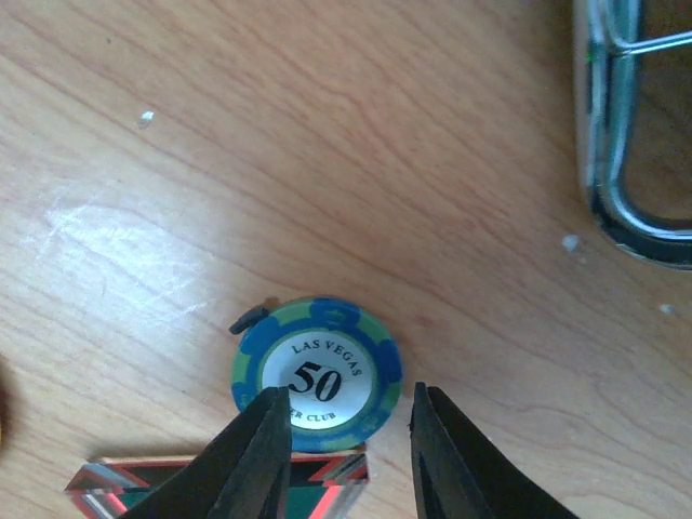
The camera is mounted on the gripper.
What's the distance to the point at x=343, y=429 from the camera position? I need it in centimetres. about 10.2 centimetres
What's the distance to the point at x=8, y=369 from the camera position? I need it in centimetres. about 9.6 centimetres
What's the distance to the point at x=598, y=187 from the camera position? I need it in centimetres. about 8.4 centimetres
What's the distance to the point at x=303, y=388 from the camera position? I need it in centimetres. about 9.9 centimetres
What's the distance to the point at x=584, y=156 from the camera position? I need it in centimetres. about 8.5 centimetres
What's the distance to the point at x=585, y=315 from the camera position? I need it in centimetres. about 10.1 centimetres
